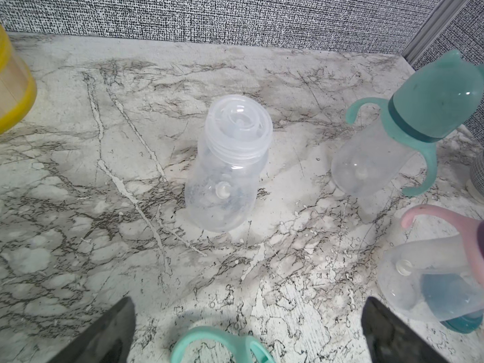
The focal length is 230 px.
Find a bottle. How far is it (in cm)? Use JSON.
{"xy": [235, 139], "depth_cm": 15.8}
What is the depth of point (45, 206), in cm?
22.4
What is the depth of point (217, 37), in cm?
45.0
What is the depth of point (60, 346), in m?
0.18
